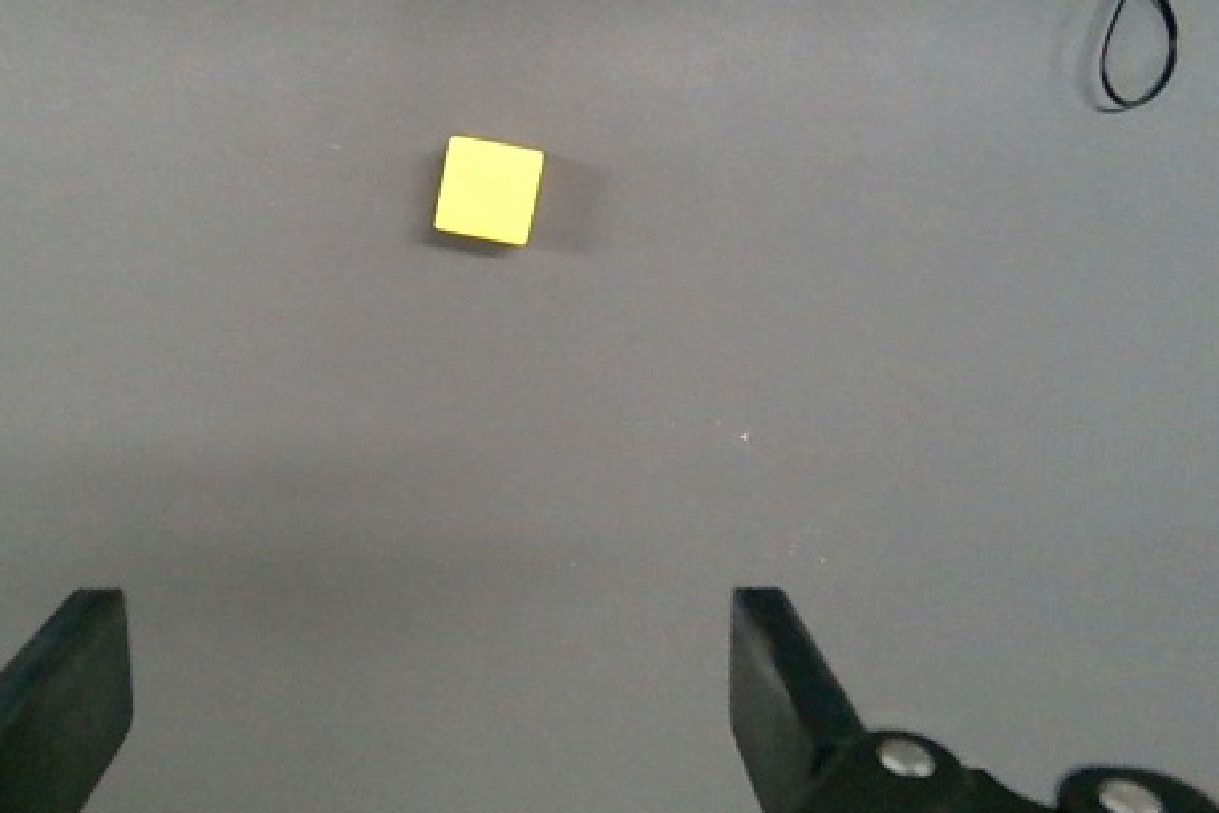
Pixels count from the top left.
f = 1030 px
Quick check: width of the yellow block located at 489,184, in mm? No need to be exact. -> about 50 mm
